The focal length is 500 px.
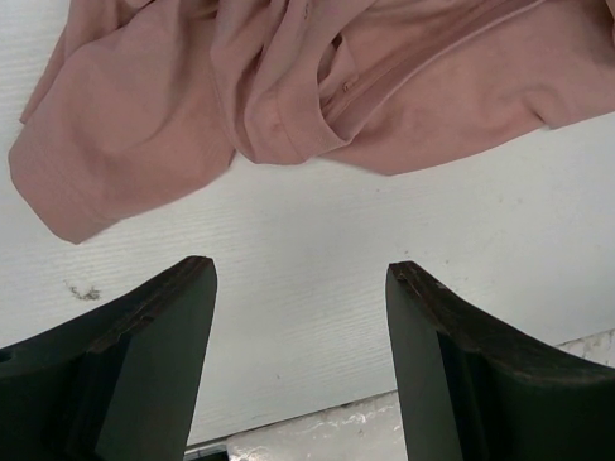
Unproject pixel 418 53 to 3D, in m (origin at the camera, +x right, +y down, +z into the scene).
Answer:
(0.067, -0.106, 0.291)

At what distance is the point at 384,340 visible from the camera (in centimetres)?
38.1

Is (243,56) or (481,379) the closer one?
(481,379)

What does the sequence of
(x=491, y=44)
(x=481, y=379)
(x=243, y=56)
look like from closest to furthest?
(x=481, y=379)
(x=243, y=56)
(x=491, y=44)

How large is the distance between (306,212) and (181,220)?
0.262 feet

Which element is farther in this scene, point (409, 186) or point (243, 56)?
point (409, 186)

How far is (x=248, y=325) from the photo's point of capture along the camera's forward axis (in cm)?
34.7

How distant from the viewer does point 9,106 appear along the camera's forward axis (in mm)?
262

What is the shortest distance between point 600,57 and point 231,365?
32.6 cm

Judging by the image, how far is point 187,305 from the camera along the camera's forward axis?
12.1 centimetres

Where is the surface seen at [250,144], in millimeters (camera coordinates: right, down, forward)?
(-30, -46, 265)

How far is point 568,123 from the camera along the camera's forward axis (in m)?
0.334

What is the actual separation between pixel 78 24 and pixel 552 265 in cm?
37.1

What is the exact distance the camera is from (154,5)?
221 mm

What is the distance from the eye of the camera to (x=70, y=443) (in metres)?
0.066

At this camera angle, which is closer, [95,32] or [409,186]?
[95,32]

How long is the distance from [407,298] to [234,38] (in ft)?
0.552

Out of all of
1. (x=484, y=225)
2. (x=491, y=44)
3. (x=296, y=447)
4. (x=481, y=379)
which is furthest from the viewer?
(x=296, y=447)

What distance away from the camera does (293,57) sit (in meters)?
0.234

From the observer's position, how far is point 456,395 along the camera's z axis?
0.253ft

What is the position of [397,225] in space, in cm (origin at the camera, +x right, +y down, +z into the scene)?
(6.3, -0.4, 34.7)

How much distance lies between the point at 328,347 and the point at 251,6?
0.244 metres

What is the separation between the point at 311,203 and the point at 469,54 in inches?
5.42
